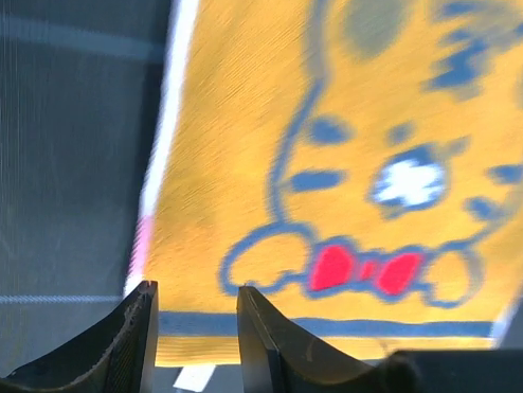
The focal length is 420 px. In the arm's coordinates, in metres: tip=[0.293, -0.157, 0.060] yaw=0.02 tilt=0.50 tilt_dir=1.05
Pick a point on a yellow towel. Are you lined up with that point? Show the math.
Yellow towel: at (355, 174)
Going straight down, the gripper lands at: (174, 249)
Error right in the image ≈ 0.083 m
Error up in the image ≈ 0.028 m
Image right, in the arm's axes = (cos(yaw), sin(yaw)) = (cos(0.02), sin(0.02)) = (1.000, 0.020)
Image up, in the arm's axes = (-sin(yaw), cos(yaw)) = (-0.020, 1.000)
Move = error right × image right + error up × image up = 0.083 × (1.000, 0.020) + 0.028 × (-0.020, 1.000) = (0.082, 0.030) m
Goal = tip + move = (0.293, -0.157) + (0.082, 0.030) = (0.375, -0.127) m
Length of the move = √(0.082² + 0.030²) = 0.087 m
Lined up (within 0.02 m)? 0.087 ≥ 0.02, so no
